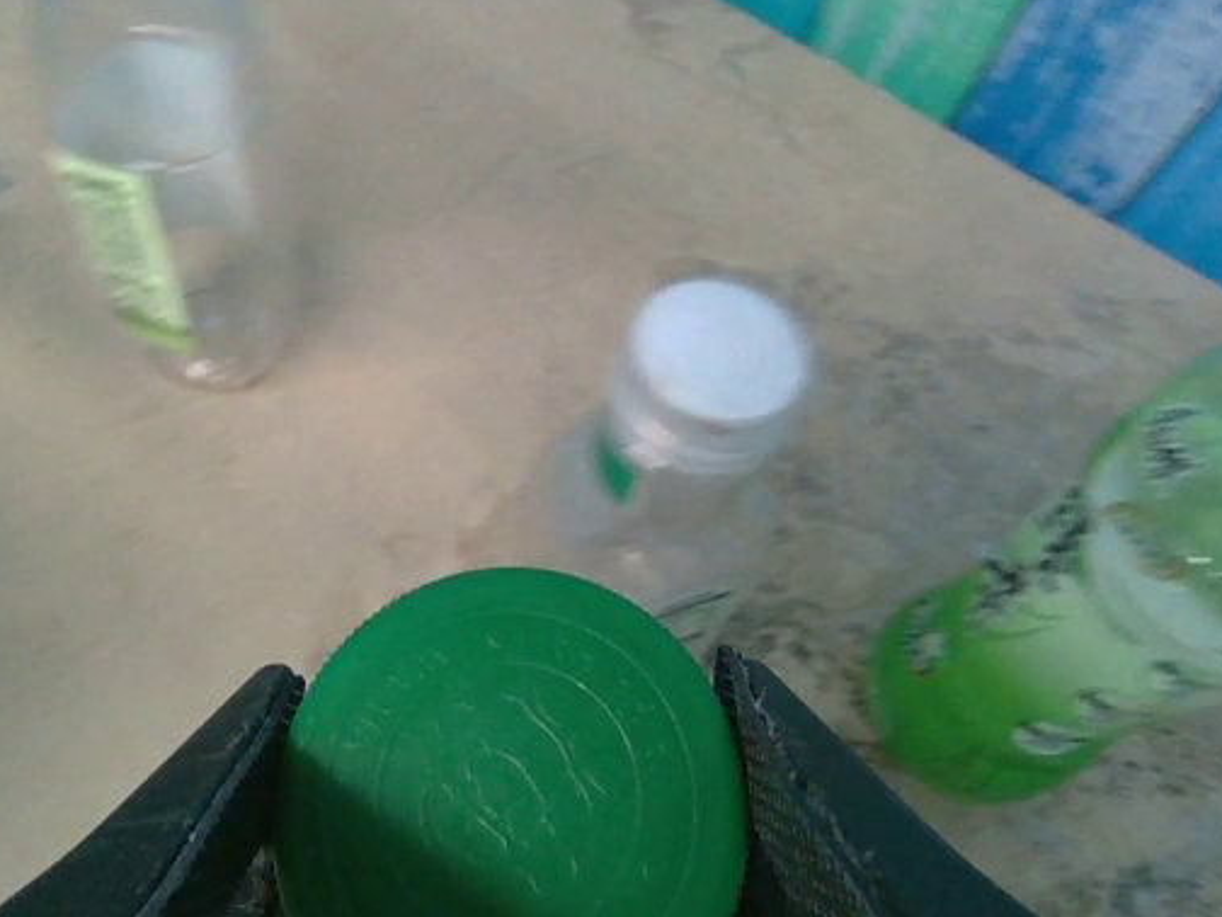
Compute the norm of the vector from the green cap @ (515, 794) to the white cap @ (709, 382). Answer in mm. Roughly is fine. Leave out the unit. 130
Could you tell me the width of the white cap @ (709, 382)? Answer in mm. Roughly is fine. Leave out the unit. 36
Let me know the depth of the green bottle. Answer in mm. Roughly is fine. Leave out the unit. 210
